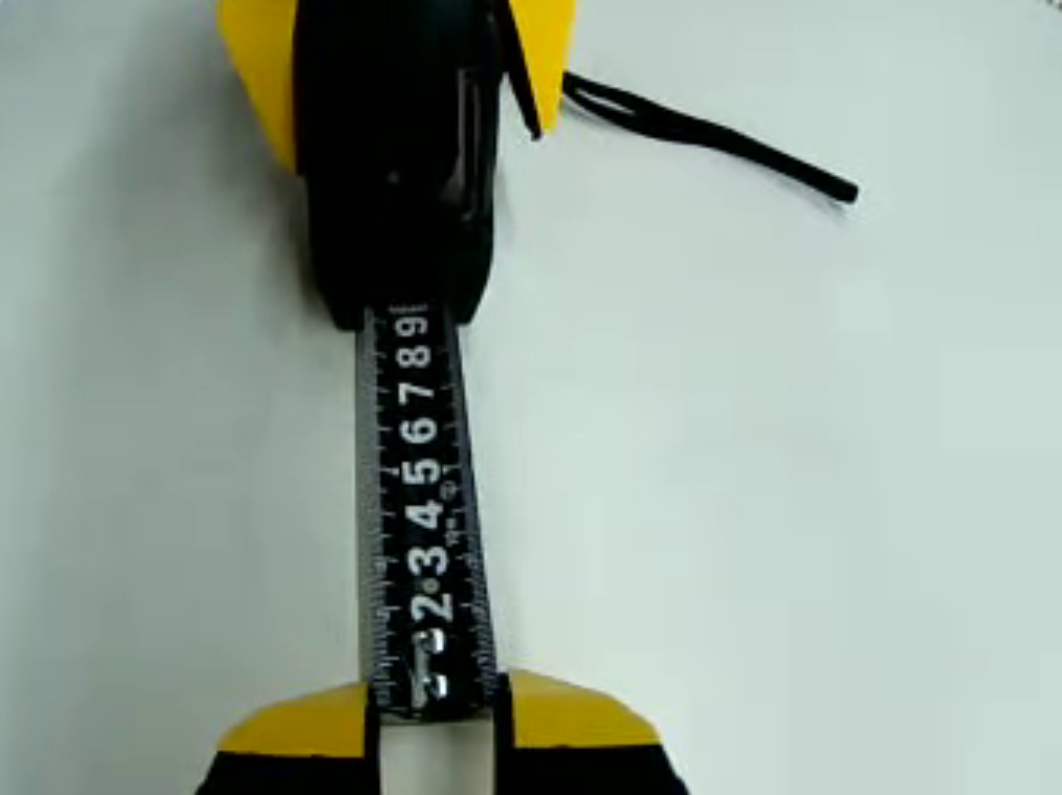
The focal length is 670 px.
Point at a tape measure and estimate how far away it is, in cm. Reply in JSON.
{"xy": [432, 670], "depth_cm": 11.7}
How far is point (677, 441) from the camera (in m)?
0.153
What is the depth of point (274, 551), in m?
0.138
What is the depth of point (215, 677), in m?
0.123
